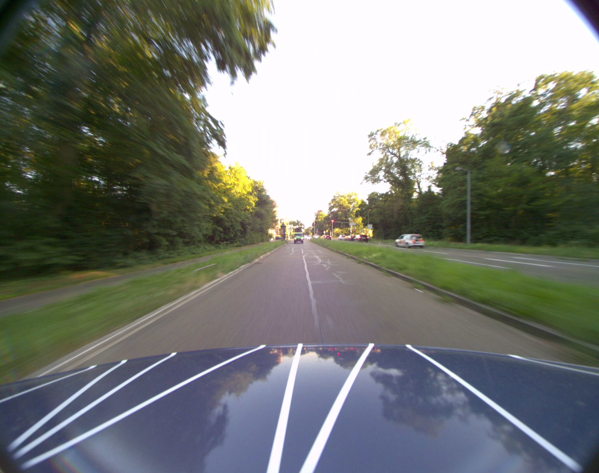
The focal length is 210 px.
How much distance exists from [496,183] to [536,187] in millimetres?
3432

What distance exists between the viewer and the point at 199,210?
8.02 metres

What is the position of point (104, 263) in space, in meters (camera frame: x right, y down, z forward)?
(-9.33, 1.19, 10.02)

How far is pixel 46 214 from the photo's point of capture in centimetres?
851

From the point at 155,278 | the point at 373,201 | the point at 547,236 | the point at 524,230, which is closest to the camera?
the point at 155,278

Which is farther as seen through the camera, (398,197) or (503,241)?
(398,197)

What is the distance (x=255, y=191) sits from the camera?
119 ft

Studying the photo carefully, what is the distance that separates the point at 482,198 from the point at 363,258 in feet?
51.4

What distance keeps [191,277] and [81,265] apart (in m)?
5.00

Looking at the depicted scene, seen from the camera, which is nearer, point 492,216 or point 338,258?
point 338,258

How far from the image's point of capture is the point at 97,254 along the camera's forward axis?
915 cm

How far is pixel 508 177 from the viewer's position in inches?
697

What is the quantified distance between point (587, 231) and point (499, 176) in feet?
26.2

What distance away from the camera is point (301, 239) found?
143 feet

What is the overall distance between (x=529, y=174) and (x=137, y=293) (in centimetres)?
2523

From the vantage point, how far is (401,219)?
127ft

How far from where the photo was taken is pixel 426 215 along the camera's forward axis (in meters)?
31.8

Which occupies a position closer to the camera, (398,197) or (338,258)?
(338,258)

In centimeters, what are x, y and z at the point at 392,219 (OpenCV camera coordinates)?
(1746, -362, 4009)

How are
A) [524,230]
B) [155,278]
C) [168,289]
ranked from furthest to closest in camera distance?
1. [524,230]
2. [155,278]
3. [168,289]

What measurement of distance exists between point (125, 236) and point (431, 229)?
33747mm

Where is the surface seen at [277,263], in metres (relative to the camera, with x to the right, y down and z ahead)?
(-1.45, 1.52, 13.07)

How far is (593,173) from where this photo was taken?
85.1 feet
